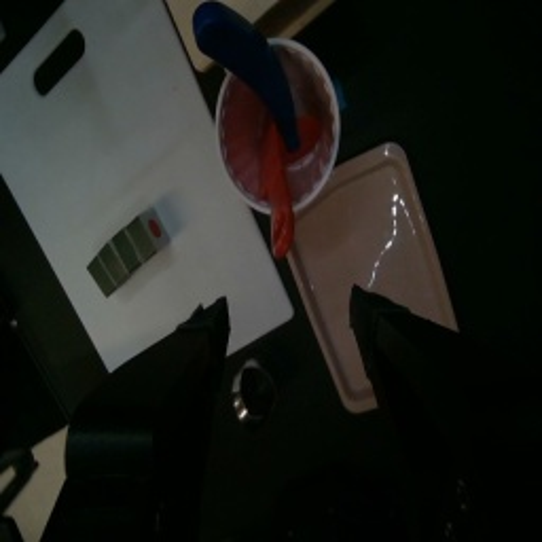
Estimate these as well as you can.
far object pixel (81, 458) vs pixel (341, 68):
pixel (341, 68)
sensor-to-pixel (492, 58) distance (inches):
12
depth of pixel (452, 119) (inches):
13
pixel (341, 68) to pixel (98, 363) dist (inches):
17
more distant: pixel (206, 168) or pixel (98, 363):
pixel (98, 363)
